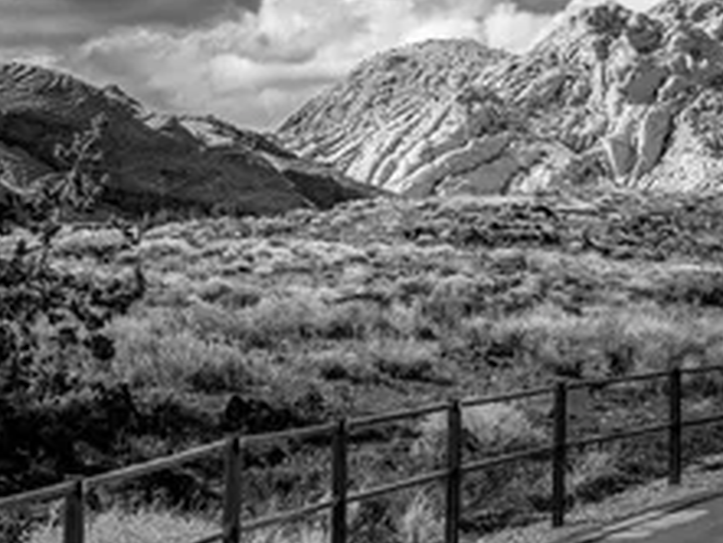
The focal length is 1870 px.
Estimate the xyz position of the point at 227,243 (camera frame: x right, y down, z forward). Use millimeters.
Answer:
(-4350, -901, 60489)

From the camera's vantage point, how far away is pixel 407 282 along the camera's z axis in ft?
143

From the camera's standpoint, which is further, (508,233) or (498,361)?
(508,233)

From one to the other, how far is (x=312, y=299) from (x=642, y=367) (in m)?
10.3

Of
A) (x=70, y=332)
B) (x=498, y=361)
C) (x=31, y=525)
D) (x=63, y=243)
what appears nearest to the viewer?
(x=31, y=525)

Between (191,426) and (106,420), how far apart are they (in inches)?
43.7

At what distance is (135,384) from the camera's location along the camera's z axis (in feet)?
81.3

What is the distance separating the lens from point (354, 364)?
27.9 meters

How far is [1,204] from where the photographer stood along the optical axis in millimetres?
22462

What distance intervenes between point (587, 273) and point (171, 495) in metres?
31.1

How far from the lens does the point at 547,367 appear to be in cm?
2936

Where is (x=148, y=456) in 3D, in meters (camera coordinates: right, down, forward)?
(-2.47, 2.15, 21.73)

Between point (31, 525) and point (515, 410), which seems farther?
point (515, 410)

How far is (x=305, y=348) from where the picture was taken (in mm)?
29637

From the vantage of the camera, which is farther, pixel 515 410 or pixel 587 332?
pixel 587 332

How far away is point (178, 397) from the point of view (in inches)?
954

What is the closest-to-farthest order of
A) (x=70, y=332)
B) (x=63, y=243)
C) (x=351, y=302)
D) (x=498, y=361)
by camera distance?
(x=70, y=332) < (x=498, y=361) < (x=351, y=302) < (x=63, y=243)

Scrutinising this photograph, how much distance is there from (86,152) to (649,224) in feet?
171

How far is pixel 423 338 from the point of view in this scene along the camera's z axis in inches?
1253

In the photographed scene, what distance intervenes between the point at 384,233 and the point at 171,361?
43.6 meters

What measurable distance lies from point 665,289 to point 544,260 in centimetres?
965

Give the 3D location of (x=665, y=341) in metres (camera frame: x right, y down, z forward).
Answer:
(5.18, 1.19, 32.31)

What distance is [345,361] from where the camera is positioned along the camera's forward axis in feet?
91.5
